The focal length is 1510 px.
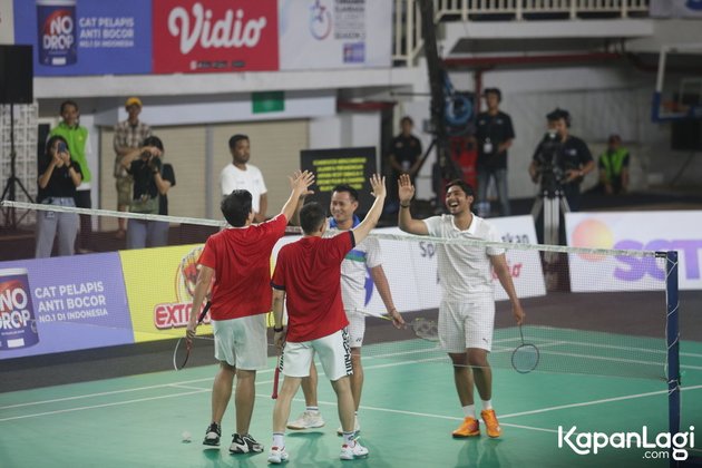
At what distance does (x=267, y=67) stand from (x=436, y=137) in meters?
3.68

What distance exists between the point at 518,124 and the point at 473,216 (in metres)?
23.0

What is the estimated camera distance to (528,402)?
49.2 feet

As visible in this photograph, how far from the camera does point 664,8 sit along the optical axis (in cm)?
3362

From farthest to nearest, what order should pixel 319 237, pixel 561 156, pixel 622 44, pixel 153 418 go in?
pixel 622 44
pixel 561 156
pixel 153 418
pixel 319 237

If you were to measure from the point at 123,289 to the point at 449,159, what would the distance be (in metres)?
10.4

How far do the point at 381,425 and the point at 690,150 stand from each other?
84.1ft

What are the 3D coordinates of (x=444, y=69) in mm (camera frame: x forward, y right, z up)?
(27562, 1699, 3001)

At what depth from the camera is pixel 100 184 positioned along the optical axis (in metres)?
27.1

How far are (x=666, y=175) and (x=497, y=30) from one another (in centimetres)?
883

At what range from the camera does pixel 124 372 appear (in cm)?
1667

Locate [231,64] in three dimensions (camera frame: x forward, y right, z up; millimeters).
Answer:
(27891, -2213, 3140)

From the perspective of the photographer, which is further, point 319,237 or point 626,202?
point 626,202

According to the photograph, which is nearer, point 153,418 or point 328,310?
point 328,310

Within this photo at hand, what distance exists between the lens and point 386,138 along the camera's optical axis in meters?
32.6

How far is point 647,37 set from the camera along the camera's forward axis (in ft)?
114

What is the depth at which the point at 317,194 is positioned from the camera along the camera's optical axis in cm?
2094

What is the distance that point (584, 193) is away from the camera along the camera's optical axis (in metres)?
36.4

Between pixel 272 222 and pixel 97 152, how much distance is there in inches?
599

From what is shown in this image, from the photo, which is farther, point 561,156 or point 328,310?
point 561,156

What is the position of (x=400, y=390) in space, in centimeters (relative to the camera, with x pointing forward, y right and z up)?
(1572, 52, -163)

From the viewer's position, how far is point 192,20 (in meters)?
27.1

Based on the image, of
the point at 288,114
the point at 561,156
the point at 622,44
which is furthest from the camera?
the point at 622,44
